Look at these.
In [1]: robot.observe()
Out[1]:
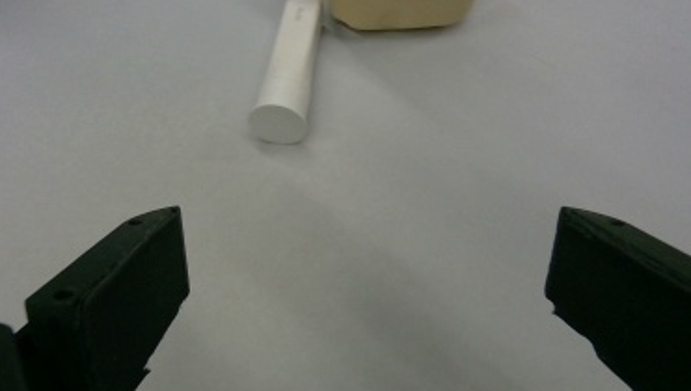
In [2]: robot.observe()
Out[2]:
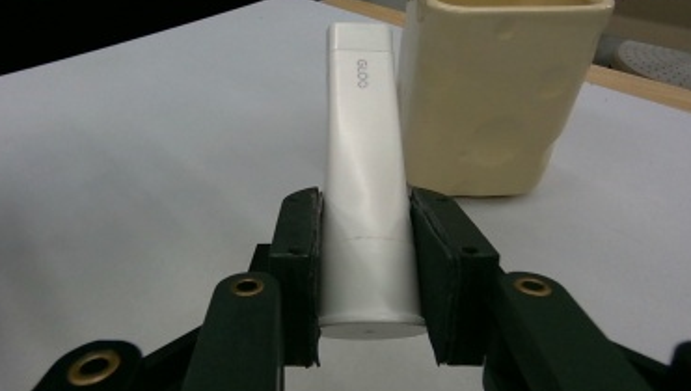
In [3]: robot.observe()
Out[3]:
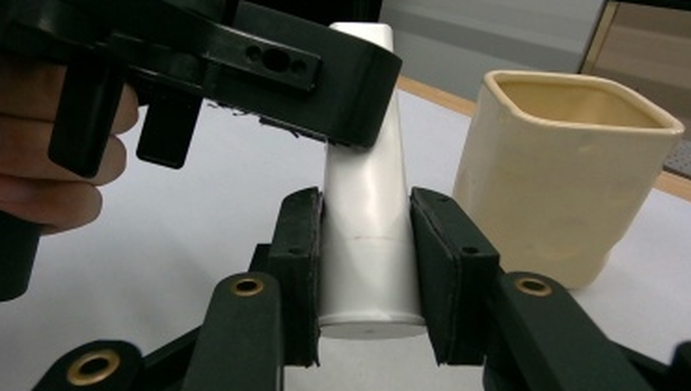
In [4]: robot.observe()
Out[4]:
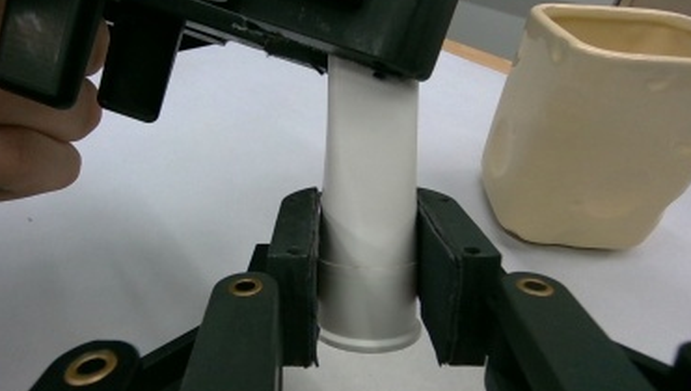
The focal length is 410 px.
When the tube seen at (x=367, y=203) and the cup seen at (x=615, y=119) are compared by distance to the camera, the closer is the tube.
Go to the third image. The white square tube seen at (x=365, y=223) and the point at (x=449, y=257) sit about 1.8 centimeters from each other.
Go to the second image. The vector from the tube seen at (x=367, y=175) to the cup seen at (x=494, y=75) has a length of 12.8 centimeters.
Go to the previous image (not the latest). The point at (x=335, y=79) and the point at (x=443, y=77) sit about 157.8 centimeters from each other.
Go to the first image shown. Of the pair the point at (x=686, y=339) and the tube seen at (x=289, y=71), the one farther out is the tube seen at (x=289, y=71).
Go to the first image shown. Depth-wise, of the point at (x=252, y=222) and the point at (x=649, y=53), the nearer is the point at (x=252, y=222).
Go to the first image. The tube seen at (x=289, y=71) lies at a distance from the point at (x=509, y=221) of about 11.7 centimeters.
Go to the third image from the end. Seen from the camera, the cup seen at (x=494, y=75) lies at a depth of 18.3 centimeters.
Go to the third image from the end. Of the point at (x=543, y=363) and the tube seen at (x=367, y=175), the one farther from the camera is the tube seen at (x=367, y=175).
